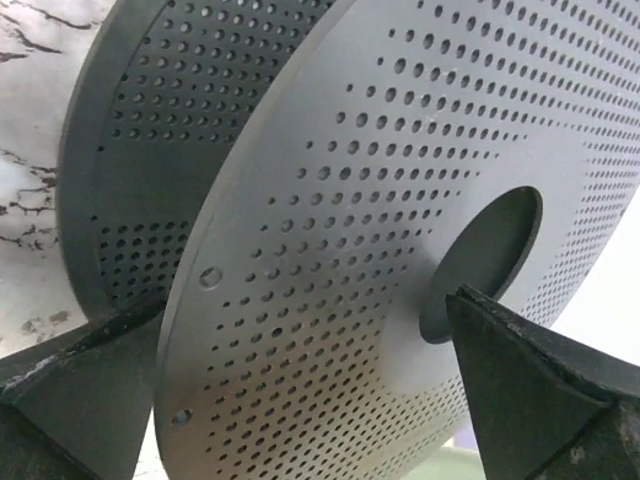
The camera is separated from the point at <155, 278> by 15.1cm.
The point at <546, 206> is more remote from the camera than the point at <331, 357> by 3.2cm.
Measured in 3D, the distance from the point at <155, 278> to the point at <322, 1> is 9.6cm.
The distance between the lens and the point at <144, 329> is 12.6cm.
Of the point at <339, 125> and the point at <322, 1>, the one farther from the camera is the point at <322, 1>.
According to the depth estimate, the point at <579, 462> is 7.0cm from the camera.
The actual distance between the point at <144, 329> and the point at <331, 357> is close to 5.0cm.
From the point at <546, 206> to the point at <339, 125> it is 9.5cm.
